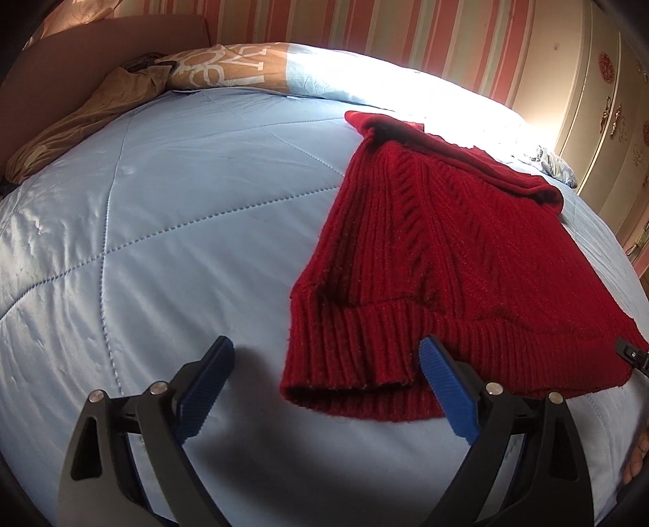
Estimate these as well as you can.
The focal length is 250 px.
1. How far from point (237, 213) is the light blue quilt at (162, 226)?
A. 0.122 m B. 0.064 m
B
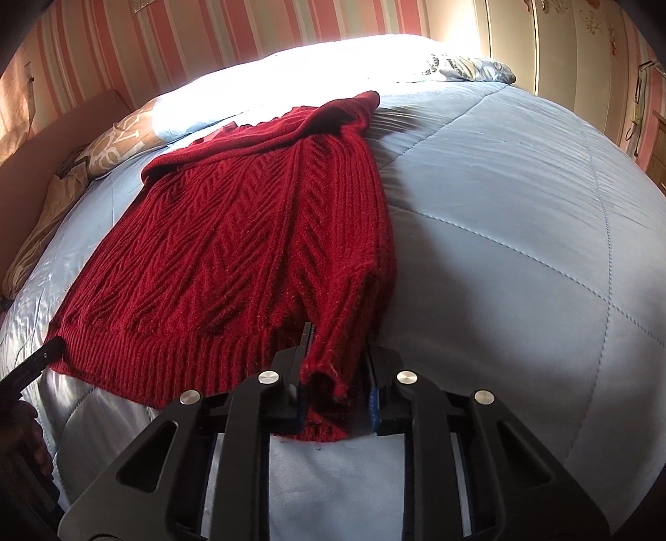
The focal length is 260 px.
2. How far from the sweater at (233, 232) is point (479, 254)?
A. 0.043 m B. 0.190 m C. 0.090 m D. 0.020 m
B
